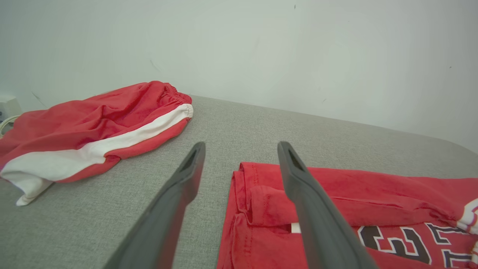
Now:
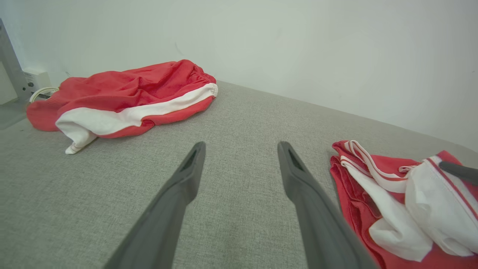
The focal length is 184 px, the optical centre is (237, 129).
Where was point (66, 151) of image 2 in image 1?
[17, 203]
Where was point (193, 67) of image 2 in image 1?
[164, 88]
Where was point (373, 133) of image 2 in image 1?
[358, 140]
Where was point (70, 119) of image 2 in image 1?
[17, 168]
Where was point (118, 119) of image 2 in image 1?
[77, 159]
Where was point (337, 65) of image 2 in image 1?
[316, 71]
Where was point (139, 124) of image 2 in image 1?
[102, 161]
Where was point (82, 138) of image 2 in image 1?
[34, 186]
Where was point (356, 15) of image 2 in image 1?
[330, 20]
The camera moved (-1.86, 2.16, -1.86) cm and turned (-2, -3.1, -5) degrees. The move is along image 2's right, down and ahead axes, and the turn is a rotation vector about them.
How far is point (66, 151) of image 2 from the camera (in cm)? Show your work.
Match in image 1: (17, 203)
Lens distortion: too large to triangulate
Estimated depth ~ 18.5 cm
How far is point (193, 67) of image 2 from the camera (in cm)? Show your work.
Match in image 1: (164, 88)
Lens distortion: small
Without the rotation = (164, 88) rotated by (2, 3.1, 5) degrees = (179, 76)
Disparity in x = 179 - 193 = -14 px
Pixels from centre = 179 - 237 = -58 px
Depth = (focal length * move right - pixels from centre * move ahead) / disparity = (184 * (-1.86) - (-58) * (-1.86)) / (-14) = (-342.24 - 107.88) / (-14) = -450.12 / (-14) = 32.2 cm
